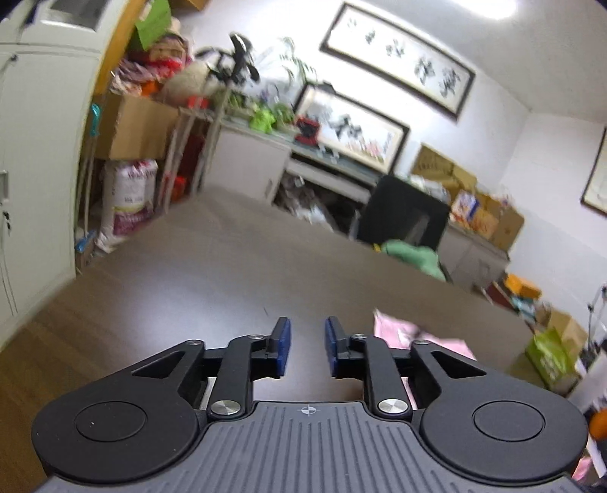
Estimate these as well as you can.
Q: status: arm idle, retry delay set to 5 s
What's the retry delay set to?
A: The retry delay is set to 5 s.
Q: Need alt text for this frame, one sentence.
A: A black robot gripper hovers near a large brown table in a cluttered room with framed artwork on the walls.
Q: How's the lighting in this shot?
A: The room is brightly lit, with a glowing light visible on the ceiling at the top right.
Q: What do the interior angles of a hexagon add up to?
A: The interior angles of a hexagon add up to 720 degrees.
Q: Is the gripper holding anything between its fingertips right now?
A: No, the gap between the fingertips is empty.
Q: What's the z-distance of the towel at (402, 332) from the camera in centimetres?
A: Roughly 37 centimetres.
